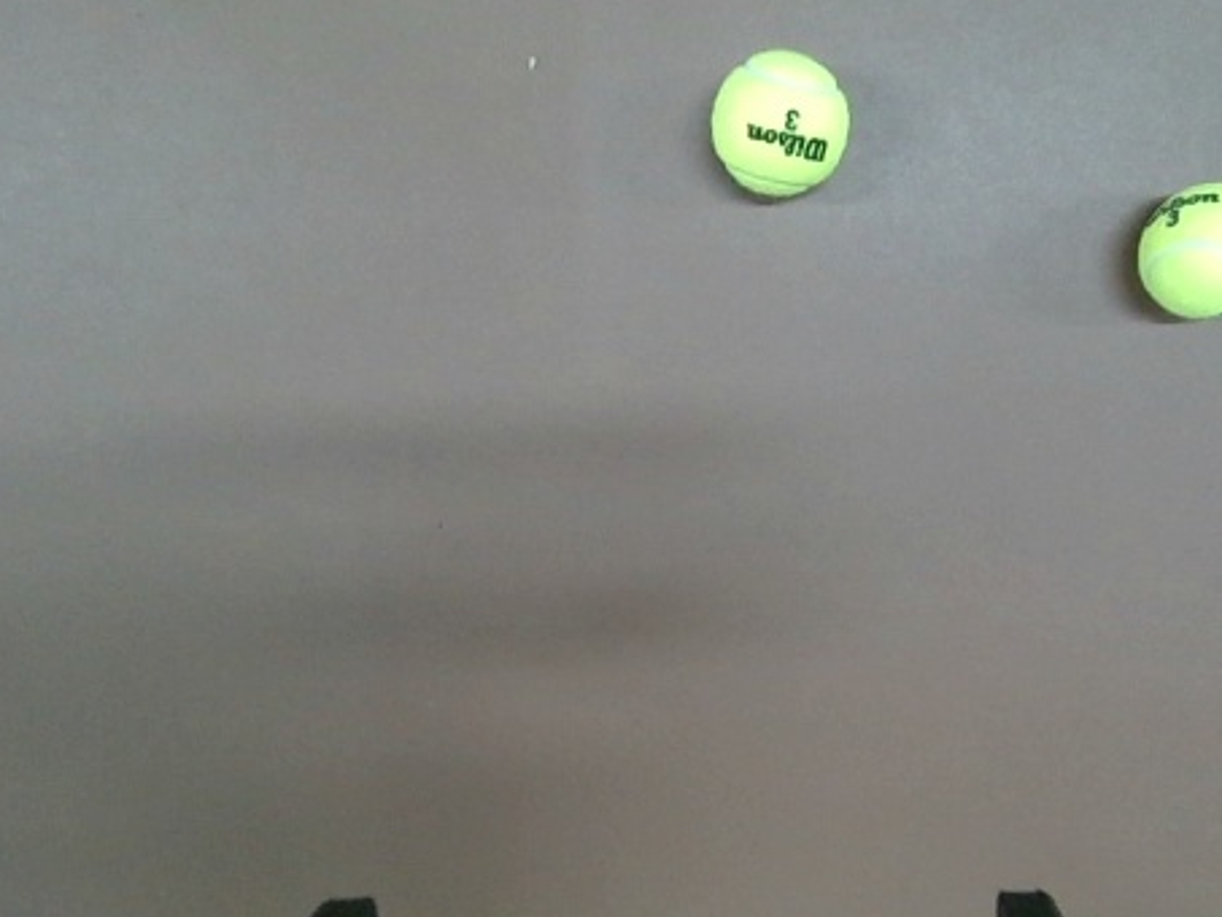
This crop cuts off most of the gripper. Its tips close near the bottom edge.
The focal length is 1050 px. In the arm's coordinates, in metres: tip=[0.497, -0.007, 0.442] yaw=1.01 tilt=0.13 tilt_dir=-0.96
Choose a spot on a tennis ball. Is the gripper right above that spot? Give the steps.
Tennis ball: at (780, 117)
Spot straight below the gripper: (770, 456)
Error right in the image ≈ 0.008 m
Error up in the image ≈ 0.174 m
Image right, in the arm's axes = (cos(yaw), sin(yaw)) = (cos(1.01), sin(1.01)) = (0.532, 0.847)
Image up, in the arm's axes = (-sin(yaw), cos(yaw)) = (-0.847, 0.532)
Move = error right × image right + error up × image up = 0.008 × (0.532, 0.847) + 0.174 × (-0.847, 0.532) = (-0.143, 0.099) m
Target = tip + move = (0.497, -0.007) + (-0.143, 0.099) = (0.354, 0.092) m
Distance to move = √((-0.143)² + 0.099²) = 0.174 m
Lined up (within 0.02 m)? 0.174 ≥ 0.02, so no
